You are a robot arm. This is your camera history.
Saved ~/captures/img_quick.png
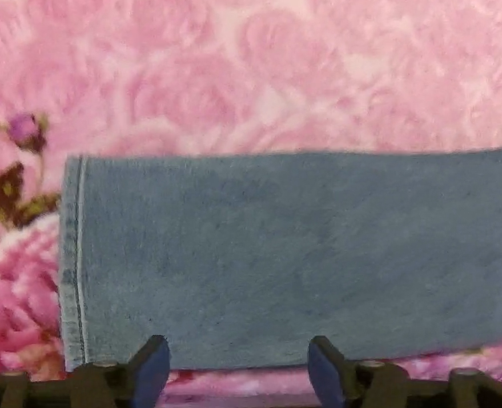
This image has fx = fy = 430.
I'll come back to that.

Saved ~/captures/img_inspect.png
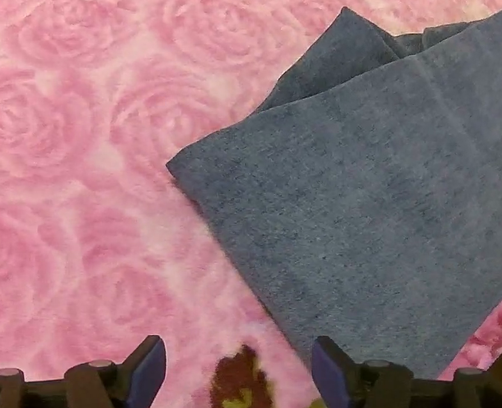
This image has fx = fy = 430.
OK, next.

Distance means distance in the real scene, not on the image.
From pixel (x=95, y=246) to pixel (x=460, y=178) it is 26.9cm.
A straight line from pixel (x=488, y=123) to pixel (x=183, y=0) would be 29.2cm long.
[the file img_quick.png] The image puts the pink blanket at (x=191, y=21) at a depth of 44.0cm.
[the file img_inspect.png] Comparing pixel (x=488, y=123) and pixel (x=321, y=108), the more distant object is pixel (x=488, y=123).
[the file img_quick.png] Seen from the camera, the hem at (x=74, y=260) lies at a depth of 30.3cm.
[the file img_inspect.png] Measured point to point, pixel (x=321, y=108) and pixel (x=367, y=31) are 8.5cm apart.
